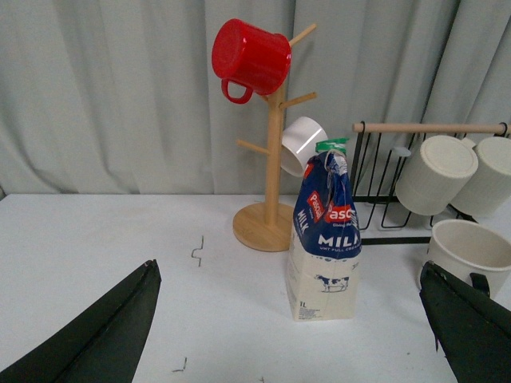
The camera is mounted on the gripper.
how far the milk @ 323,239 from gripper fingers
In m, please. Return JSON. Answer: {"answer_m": 0.223}
